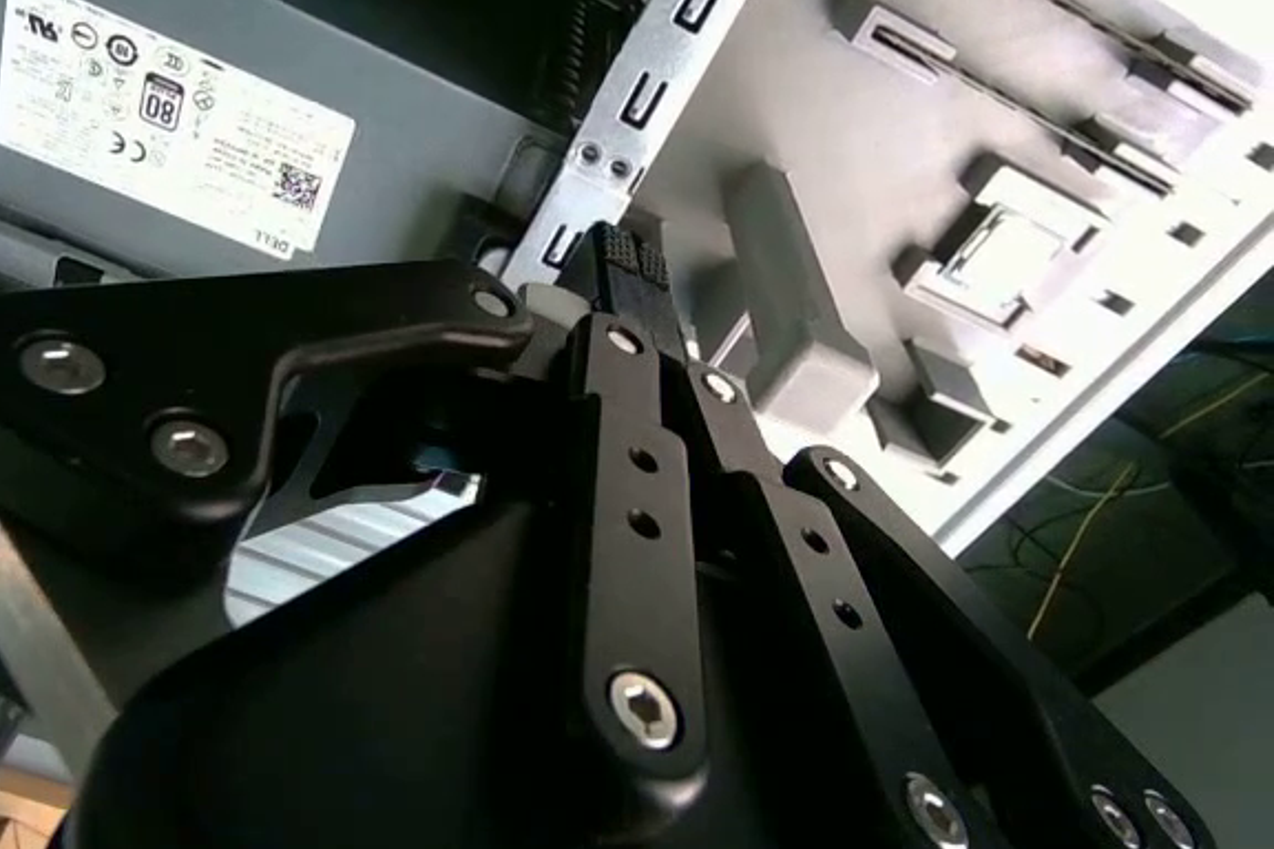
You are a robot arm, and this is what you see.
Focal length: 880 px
Say the depth of the white label at (107, 100). Measure in cm.
19.8 centimeters.

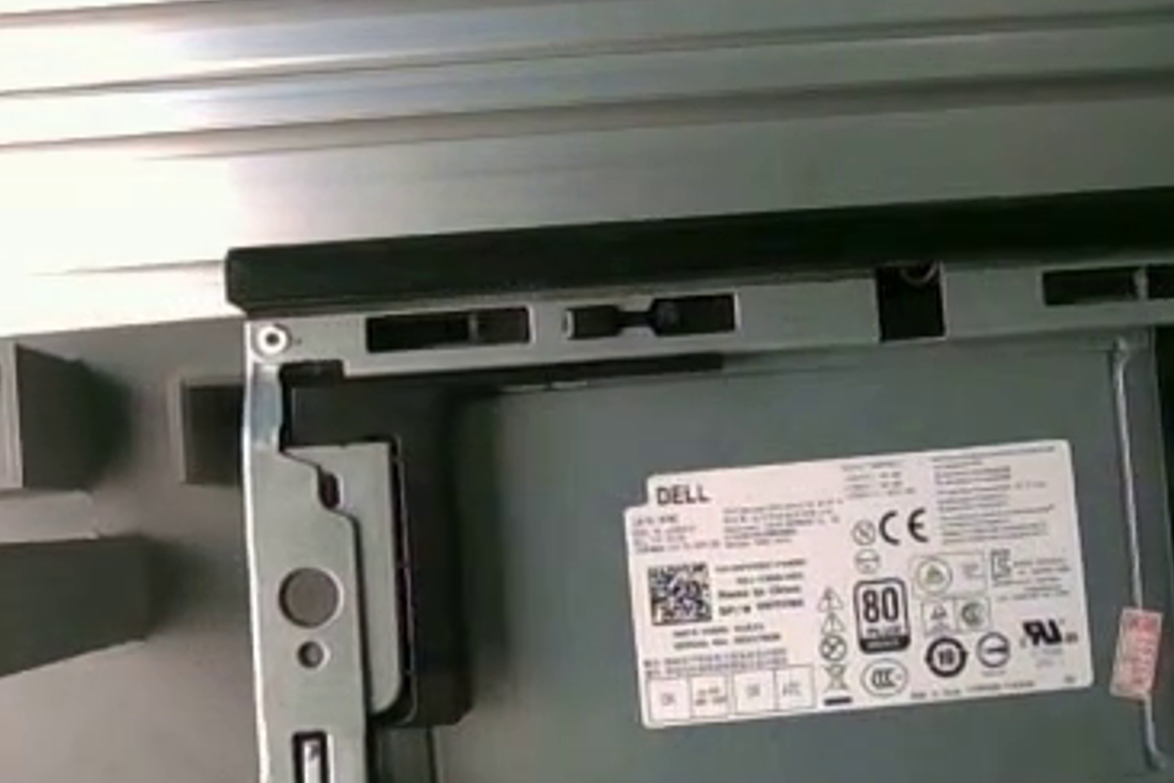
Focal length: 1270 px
Say the depth of the white label at (864, 582). Measure in cm.
21.6 centimeters.

